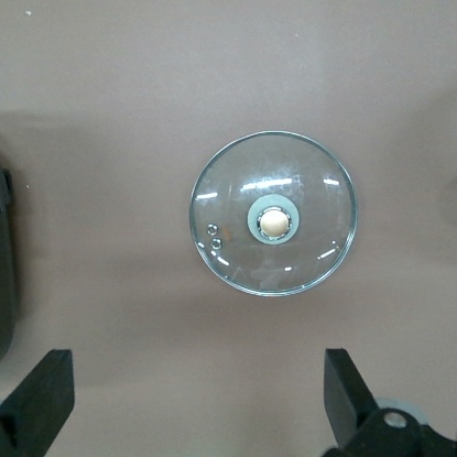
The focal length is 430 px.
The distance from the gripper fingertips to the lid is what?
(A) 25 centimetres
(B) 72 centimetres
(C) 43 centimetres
C

